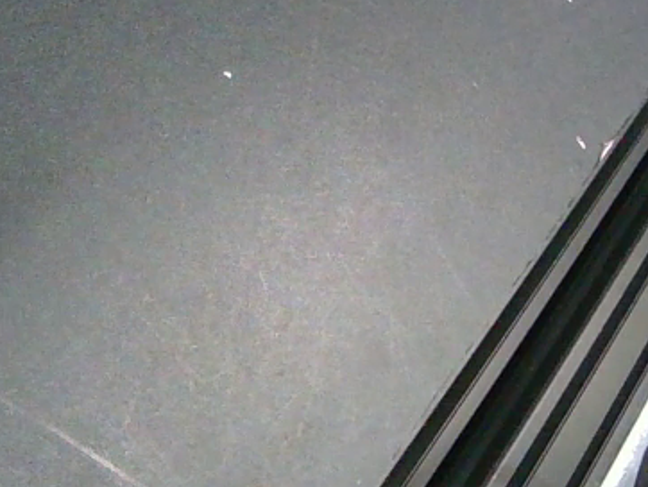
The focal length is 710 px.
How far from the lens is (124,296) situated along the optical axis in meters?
0.196

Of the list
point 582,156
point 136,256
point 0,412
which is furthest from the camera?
point 582,156

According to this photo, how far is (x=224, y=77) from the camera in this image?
0.215m

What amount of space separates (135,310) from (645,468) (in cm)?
14.2

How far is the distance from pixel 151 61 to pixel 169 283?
2.53 inches

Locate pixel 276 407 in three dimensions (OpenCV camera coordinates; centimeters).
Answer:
(-1.5, 5.2, 22.2)

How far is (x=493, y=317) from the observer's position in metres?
0.277

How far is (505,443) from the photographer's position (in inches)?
11.01

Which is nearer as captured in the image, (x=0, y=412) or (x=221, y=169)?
(x=0, y=412)

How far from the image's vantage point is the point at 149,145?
0.201 m

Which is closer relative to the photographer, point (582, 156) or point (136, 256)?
point (136, 256)

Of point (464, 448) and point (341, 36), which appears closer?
point (341, 36)

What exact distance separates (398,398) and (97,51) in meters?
0.151

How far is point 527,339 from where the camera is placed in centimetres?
29.4

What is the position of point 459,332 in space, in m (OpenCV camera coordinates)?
(0.051, 0.033, 0.267)

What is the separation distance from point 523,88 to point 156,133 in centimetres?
15.9

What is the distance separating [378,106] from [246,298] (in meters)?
0.083

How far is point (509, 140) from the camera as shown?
0.284 metres

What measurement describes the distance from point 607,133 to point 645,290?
0.076 meters

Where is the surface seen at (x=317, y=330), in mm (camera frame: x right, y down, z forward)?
(-2, 28, 231)

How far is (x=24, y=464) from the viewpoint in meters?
0.180

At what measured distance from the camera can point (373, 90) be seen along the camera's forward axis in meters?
0.247

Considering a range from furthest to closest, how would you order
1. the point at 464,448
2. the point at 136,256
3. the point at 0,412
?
1. the point at 464,448
2. the point at 136,256
3. the point at 0,412
